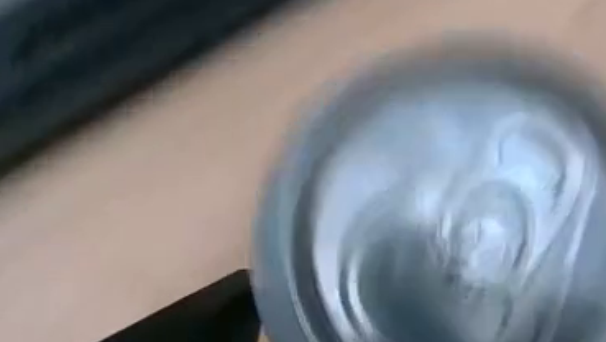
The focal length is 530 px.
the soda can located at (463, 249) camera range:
6.7 cm
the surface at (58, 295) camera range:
18.6 cm
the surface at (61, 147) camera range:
19.6 cm
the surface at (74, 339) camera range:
18.3 cm
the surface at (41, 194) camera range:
19.3 cm
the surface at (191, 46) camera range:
19.4 cm
